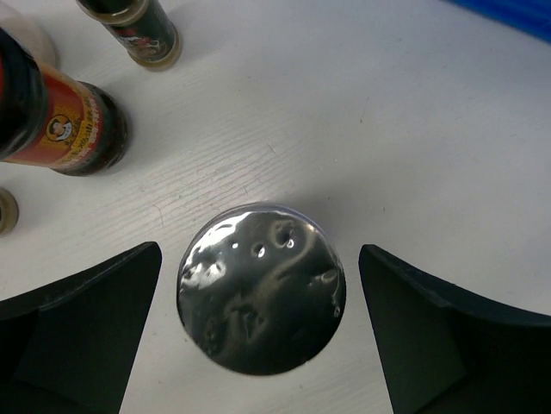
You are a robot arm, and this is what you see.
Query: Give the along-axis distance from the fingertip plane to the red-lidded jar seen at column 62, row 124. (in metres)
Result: 0.063 m
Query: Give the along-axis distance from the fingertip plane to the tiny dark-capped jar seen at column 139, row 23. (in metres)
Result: 0.121 m
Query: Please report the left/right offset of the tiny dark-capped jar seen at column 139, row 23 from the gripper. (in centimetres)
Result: Left 7.1 cm
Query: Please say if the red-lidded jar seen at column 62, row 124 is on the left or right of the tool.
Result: Left
